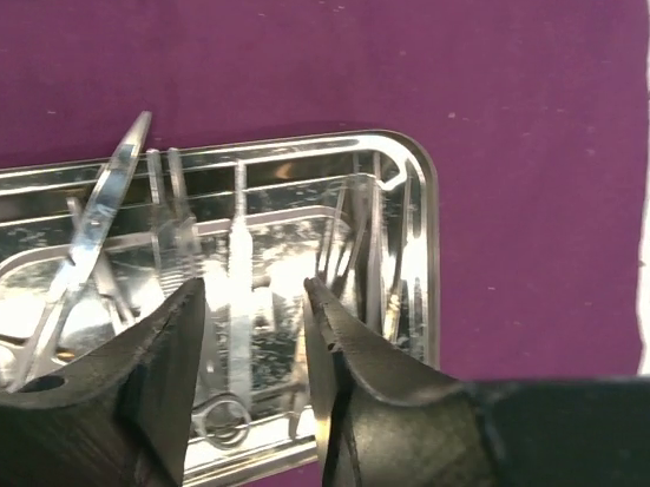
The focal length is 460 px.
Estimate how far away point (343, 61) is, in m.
0.217
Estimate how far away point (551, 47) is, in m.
0.253
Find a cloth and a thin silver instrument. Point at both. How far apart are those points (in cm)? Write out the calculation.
Cloth: at (483, 39), depth ≈ 23.9 cm
Thin silver instrument: at (113, 181), depth ≈ 19.0 cm
Difference across the image ≈ 19.1 cm
Depth difference = 23.9 - 19.0 = 4.9 cm
Straight-line distance = sqrt(difference across the image^2 + depth difference^2) = sqrt(19.1^2 + 4.9^2) = 19.7 cm
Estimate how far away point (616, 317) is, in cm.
30.7
